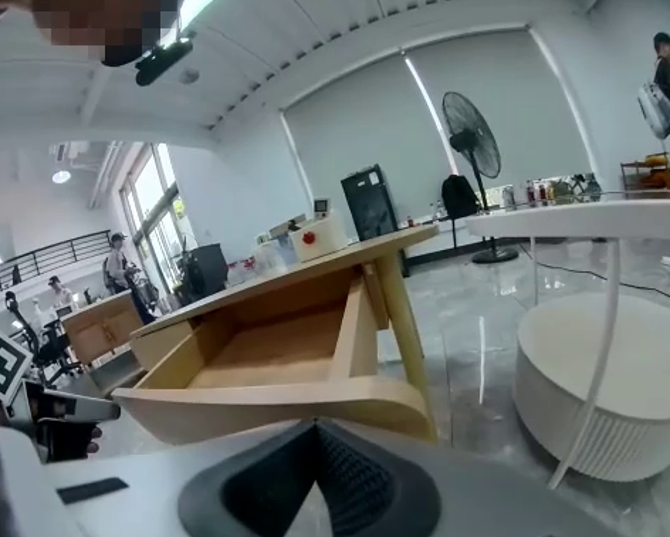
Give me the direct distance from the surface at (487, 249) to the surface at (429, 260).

~26.6 in

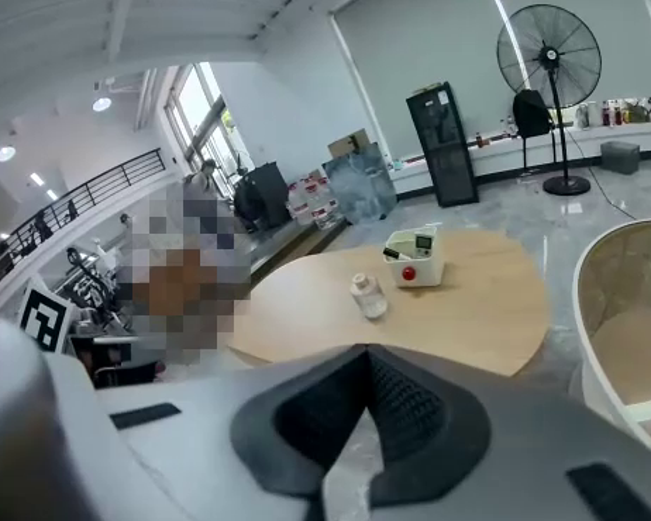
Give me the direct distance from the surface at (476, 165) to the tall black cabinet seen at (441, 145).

~27.9 in

